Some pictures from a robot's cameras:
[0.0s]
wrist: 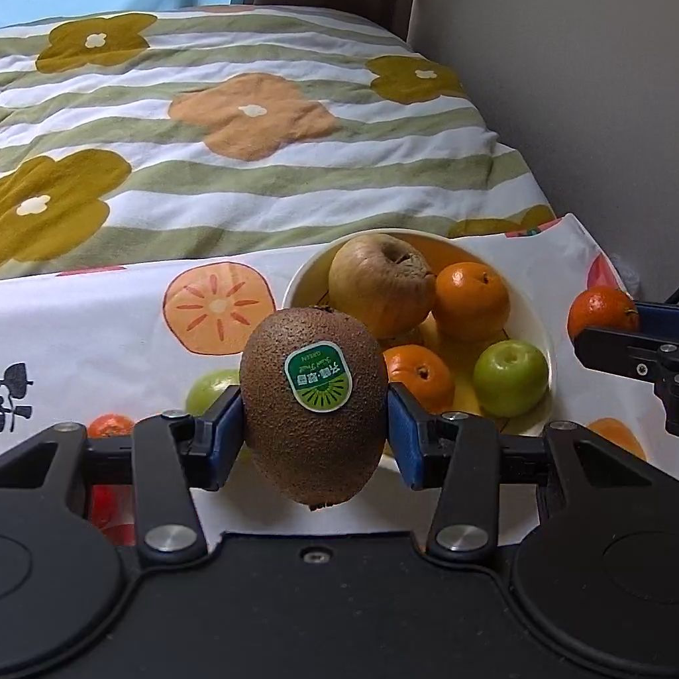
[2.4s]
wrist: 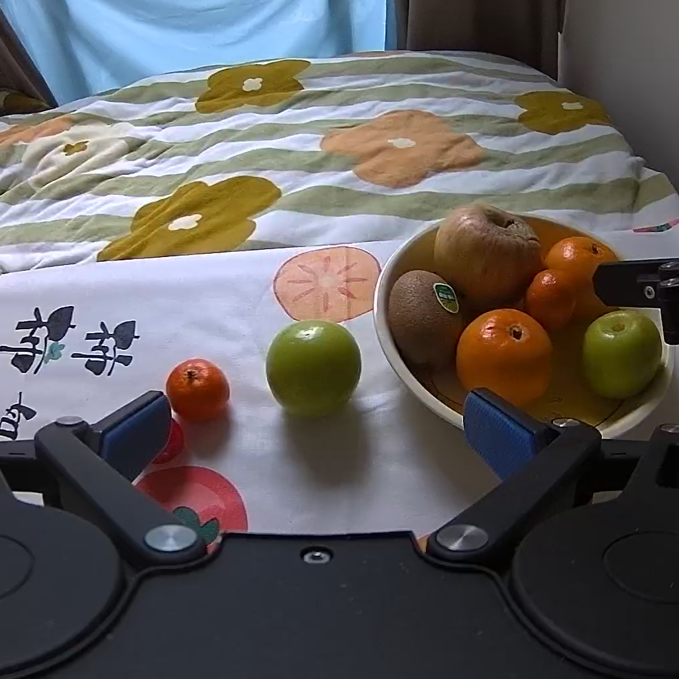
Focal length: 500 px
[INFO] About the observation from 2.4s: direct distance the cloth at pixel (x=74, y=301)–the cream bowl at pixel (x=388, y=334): 26 cm
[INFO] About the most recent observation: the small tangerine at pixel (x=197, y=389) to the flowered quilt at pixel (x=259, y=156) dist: 67 cm
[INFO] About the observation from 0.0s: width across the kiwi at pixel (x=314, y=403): 4 cm
